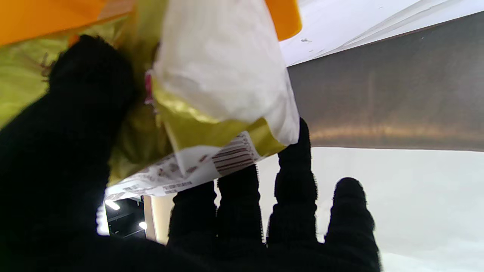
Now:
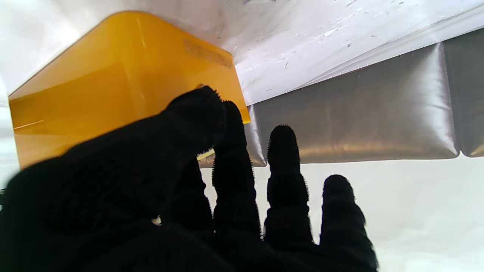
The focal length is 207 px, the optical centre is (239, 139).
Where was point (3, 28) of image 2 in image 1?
out of view
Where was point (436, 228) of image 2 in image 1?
out of view
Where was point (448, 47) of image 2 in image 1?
out of view
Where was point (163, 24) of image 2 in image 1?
out of view
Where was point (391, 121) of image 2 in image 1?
[458, 98]
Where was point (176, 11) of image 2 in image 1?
out of view
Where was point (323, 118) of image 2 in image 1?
[363, 91]
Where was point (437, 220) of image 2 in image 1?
out of view
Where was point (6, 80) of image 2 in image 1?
out of view
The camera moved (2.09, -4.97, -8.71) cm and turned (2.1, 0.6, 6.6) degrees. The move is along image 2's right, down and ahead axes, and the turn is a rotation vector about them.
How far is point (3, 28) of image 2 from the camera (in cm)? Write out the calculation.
In image 1: out of view, so can't triangulate
Depth by eye ≈ 8.5 cm
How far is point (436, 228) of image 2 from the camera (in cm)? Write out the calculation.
In image 1: out of view, so can't triangulate
Depth by eye ≈ 36.6 cm
